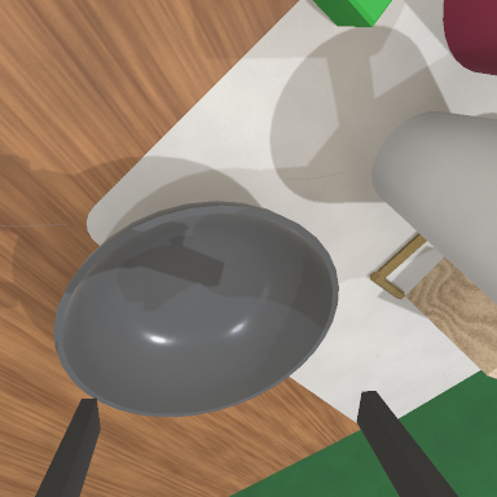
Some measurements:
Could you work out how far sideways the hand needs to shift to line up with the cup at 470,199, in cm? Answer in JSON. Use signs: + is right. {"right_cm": 8}
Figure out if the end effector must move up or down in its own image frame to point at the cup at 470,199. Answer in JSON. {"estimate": "up"}
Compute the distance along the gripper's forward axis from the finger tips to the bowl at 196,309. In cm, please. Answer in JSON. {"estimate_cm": 7}
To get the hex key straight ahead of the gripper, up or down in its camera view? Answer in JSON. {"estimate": "up"}
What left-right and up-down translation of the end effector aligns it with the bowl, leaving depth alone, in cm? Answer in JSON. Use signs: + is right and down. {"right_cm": -1, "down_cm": 0}
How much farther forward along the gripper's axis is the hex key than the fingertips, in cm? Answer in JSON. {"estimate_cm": 9}
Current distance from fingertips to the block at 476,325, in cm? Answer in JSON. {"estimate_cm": 15}
